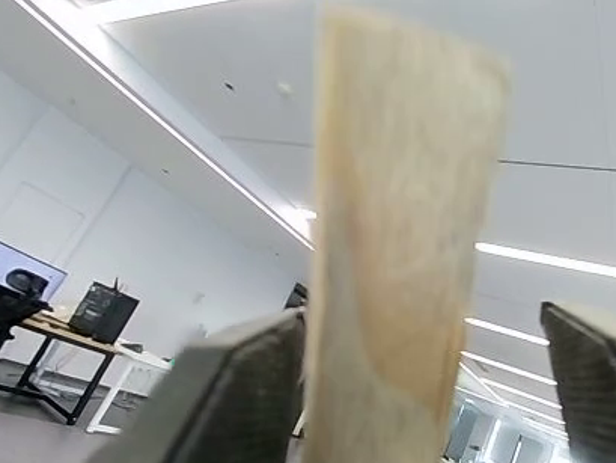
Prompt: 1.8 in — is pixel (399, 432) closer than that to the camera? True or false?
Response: False.

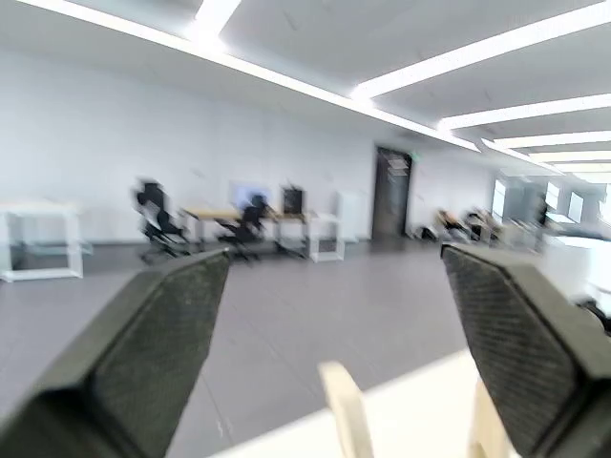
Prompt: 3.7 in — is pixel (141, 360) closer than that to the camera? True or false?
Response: True.

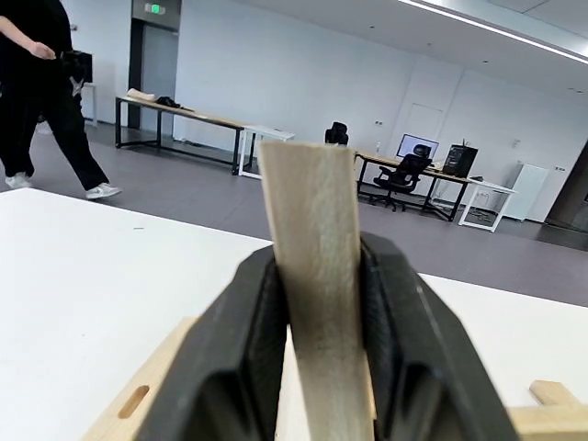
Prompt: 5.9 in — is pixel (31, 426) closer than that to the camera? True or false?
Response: False.

